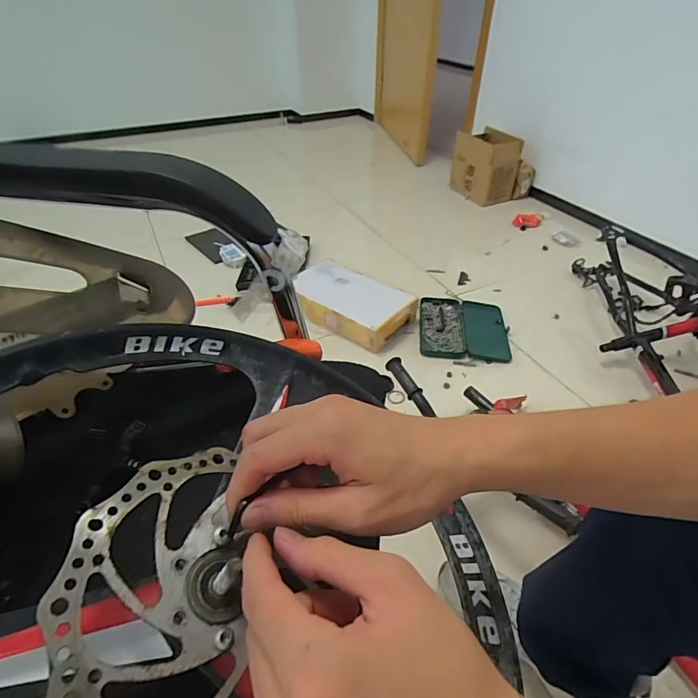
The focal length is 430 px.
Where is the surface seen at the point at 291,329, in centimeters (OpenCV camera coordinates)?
(-6.2, -2.1, 45.9)

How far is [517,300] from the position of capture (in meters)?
1.37

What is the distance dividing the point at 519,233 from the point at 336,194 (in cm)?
78.6

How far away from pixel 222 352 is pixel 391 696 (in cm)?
28.3

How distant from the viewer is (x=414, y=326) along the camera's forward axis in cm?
124.4

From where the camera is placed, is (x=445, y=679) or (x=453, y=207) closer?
(x=445, y=679)

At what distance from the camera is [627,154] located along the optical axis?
1664mm

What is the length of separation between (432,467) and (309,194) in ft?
5.72

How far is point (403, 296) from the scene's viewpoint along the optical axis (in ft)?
4.26

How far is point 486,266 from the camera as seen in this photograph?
153.0cm

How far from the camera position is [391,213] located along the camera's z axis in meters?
1.96

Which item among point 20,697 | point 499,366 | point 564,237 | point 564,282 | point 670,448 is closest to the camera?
point 20,697

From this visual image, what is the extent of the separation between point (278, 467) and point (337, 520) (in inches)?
1.57

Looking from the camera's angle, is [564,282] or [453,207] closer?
[564,282]

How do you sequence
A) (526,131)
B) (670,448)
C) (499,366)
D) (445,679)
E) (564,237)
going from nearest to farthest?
(445,679) → (670,448) → (499,366) → (564,237) → (526,131)

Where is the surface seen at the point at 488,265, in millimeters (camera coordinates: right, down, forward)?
(500, -300, 1542)

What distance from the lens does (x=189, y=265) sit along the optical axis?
1.25 meters

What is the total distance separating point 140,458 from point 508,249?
1584 millimetres

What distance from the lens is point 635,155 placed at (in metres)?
1.64

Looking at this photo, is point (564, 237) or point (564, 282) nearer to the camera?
point (564, 282)

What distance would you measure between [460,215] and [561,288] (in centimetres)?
66.3

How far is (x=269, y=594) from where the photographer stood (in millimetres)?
172

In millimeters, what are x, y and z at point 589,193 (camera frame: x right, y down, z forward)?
(1000, -648, 1789)
